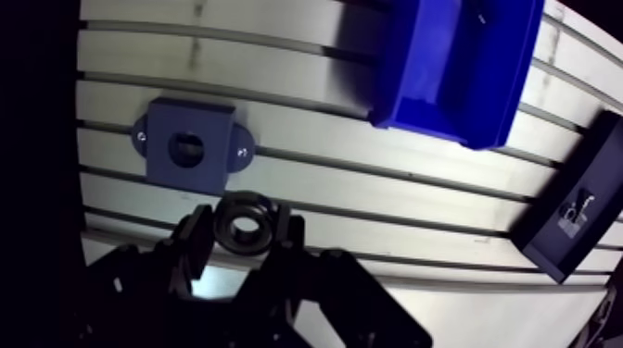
Query: How far from the camera would you say the spot at (254, 163) is in cm? A rough figure will do.
Result: 33
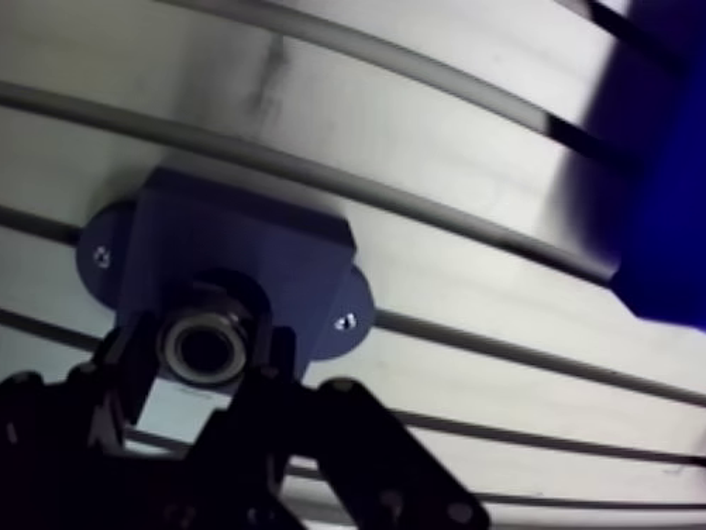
Query: How far from the camera would you say the spot at (11, 222) is in cm? A rough figure will do.
Result: 19
